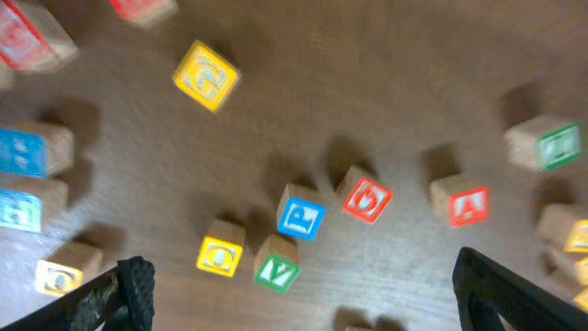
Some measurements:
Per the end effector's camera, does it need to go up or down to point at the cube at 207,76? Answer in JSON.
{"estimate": "up"}
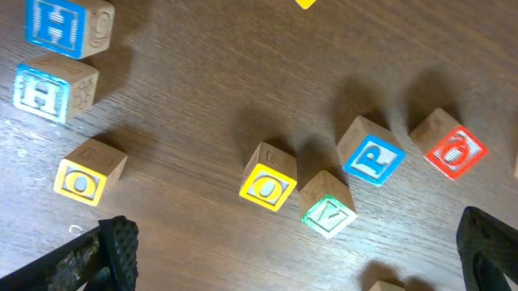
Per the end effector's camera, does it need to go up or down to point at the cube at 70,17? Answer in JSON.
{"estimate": "up"}
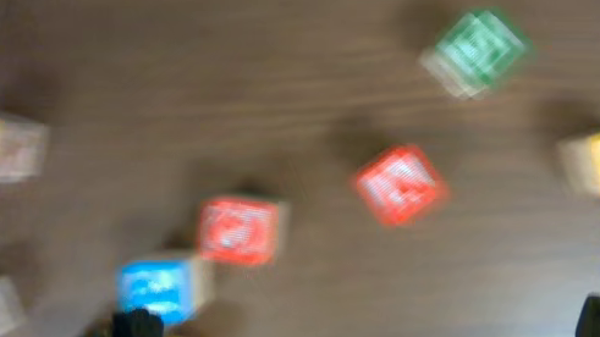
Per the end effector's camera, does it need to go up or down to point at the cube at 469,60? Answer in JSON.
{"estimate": "up"}
